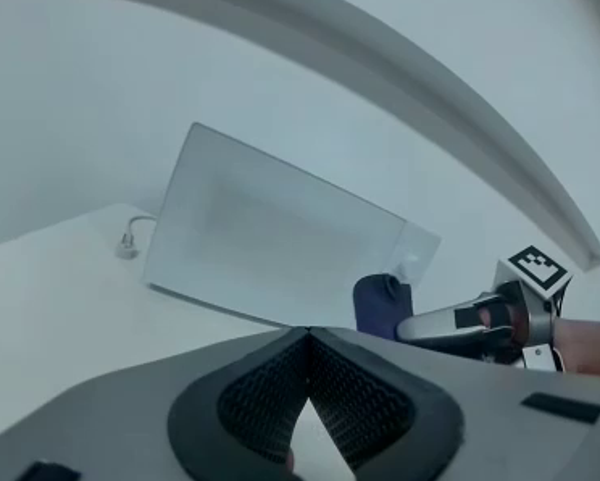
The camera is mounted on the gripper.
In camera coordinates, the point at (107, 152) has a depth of 639 mm.
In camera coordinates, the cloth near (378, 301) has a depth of 243 mm.
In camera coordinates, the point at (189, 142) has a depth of 283 mm.
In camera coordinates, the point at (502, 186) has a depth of 860 mm.
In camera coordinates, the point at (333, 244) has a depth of 373 mm.
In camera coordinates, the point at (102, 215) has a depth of 463 mm.
